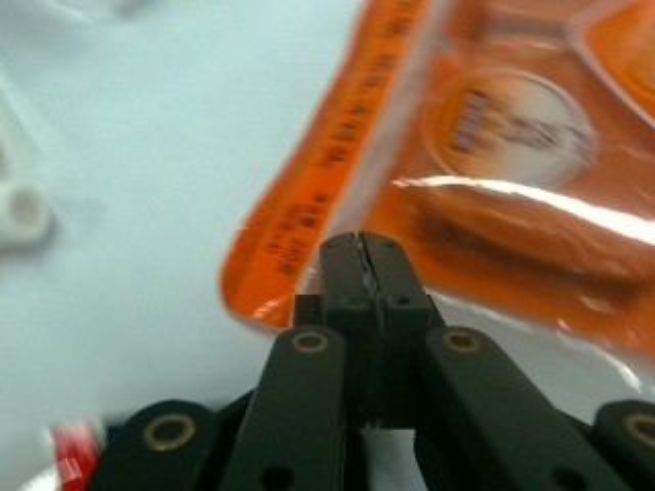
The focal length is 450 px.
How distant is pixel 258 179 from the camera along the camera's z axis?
0.444 feet

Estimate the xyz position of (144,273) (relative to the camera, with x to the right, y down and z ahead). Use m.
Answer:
(-0.053, 0.008, 0.127)

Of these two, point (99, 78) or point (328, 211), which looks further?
point (99, 78)

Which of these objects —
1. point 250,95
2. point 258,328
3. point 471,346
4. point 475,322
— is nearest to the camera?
point 471,346

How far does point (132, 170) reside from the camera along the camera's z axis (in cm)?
14.1

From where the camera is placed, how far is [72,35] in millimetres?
170

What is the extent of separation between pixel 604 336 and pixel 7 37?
0.751ft

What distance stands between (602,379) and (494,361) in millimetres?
52

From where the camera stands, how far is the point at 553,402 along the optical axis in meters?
0.10

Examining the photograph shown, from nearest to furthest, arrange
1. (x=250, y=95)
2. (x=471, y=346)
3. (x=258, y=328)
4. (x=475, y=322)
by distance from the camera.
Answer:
(x=471, y=346) < (x=475, y=322) < (x=258, y=328) < (x=250, y=95)

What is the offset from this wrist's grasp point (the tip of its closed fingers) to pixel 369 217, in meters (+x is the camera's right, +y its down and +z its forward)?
(0.004, -0.013, -0.004)

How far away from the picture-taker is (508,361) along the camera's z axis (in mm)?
67

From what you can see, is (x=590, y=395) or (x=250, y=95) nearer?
(x=590, y=395)

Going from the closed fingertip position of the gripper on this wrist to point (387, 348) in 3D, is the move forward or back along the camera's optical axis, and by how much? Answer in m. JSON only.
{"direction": "back", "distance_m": 0.036}

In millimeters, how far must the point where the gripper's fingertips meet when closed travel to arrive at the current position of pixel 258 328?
29

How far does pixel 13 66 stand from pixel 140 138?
0.229 ft

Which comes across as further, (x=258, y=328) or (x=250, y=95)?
(x=250, y=95)

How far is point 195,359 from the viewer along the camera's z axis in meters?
0.12

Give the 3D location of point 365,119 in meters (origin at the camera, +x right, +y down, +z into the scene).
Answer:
(0.010, -0.034, 0.122)

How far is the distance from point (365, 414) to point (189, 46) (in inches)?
5.67

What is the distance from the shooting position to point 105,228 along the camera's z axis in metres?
0.13

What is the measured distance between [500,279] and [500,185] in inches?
0.88

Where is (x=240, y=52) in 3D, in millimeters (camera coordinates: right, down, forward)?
(-31, -69, 157)

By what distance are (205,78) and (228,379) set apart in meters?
0.10

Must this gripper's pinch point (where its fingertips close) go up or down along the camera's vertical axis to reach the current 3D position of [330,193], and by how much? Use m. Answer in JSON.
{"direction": "up", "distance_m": 0.019}

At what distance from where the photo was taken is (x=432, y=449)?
0.231 feet

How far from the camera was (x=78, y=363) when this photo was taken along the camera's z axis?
0.388ft
